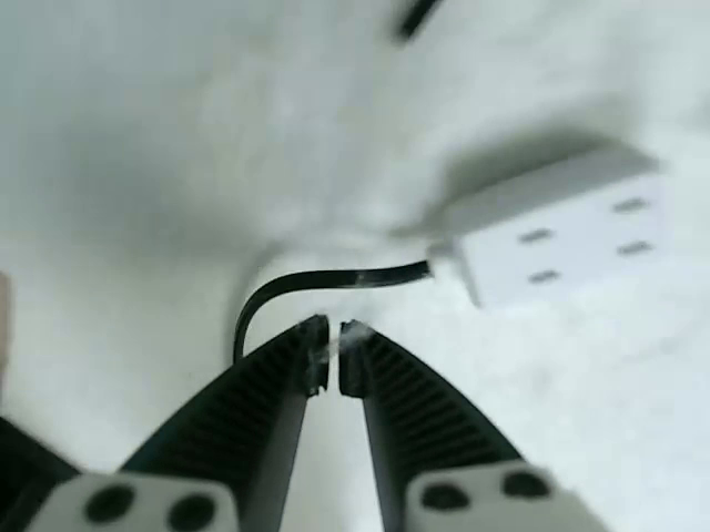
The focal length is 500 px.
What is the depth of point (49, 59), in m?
0.118
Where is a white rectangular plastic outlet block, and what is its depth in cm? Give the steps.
Position in the image: (560, 238)
Opposite edges: (436, 274), (662, 192)
Span in the image = √((662 - 436)² + (274 - 192)²) = 240 px
Physical span ≈ 6.0 cm
Distance from the camera = focal length × physical span / span in the image = 500 × 6.0 / 240 = 12.5 cm
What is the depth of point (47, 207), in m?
0.139
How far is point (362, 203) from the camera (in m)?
0.136
